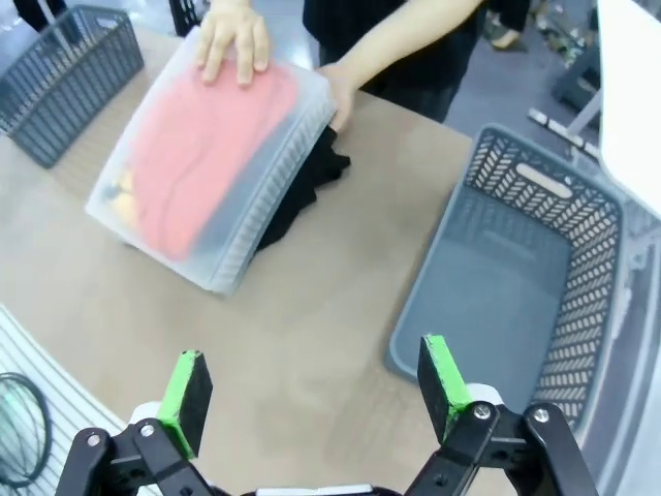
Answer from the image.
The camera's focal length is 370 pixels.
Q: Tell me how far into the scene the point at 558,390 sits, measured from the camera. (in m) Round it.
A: 0.36
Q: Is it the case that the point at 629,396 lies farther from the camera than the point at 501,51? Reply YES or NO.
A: NO
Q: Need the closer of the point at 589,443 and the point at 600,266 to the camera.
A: point at 600,266
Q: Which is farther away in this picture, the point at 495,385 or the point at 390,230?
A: point at 390,230
